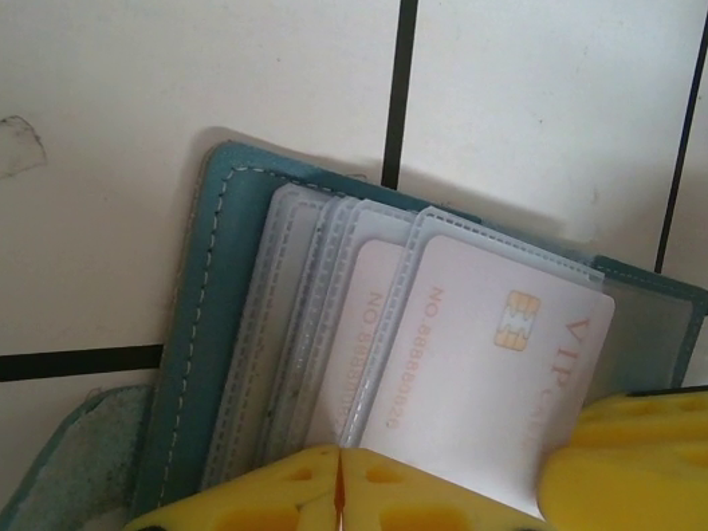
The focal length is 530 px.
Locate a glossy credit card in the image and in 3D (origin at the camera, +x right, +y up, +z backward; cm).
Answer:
(495,384), at (2.8, -2.3, -10.5)

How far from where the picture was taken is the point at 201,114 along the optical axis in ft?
0.271

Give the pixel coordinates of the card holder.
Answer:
(217, 288)

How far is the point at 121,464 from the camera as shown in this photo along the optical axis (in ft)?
0.277

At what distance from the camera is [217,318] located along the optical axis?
0.086 meters

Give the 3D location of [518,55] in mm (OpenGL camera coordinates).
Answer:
(35, 45, -115)

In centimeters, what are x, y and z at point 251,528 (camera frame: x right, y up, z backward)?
(-1.4, -3.6, -7.0)

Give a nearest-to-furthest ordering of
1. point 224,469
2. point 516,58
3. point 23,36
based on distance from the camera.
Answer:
1. point 23,36
2. point 224,469
3. point 516,58

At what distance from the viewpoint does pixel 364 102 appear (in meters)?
0.098

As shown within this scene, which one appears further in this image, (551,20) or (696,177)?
(696,177)

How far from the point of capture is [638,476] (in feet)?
0.318

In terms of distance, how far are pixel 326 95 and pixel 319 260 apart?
0.097ft

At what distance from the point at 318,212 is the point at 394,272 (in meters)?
0.017

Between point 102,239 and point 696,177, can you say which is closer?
point 102,239

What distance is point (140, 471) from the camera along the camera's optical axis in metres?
0.085

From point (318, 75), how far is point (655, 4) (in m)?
0.098

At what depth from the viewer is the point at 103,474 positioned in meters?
0.083

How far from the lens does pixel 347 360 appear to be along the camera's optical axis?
91 millimetres
